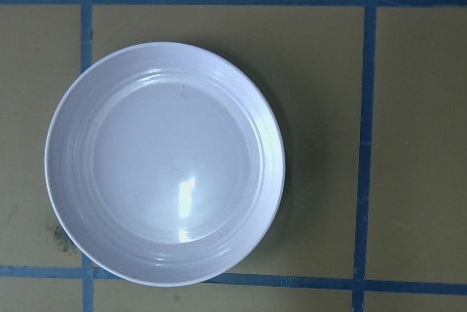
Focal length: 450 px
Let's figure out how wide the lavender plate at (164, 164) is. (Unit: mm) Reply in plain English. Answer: About 200 millimetres across.
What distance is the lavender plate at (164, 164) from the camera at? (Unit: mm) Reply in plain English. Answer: It's 392 millimetres away.
